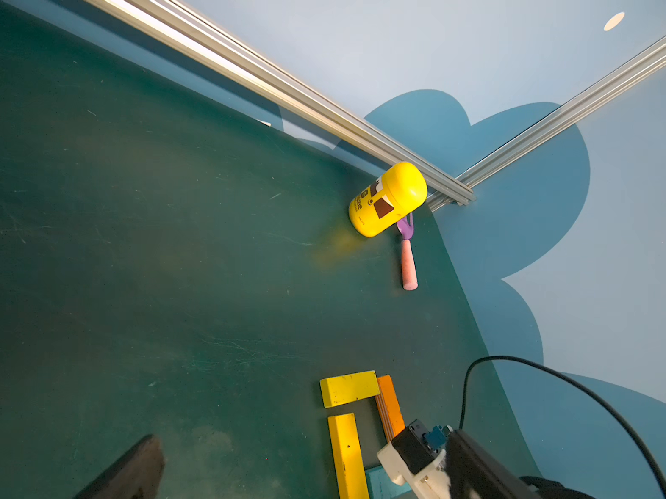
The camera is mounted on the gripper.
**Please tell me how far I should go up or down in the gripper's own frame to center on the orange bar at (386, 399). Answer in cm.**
down: 21.1

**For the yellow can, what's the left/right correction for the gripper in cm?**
right: 13.3

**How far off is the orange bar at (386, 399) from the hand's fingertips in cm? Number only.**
30.2

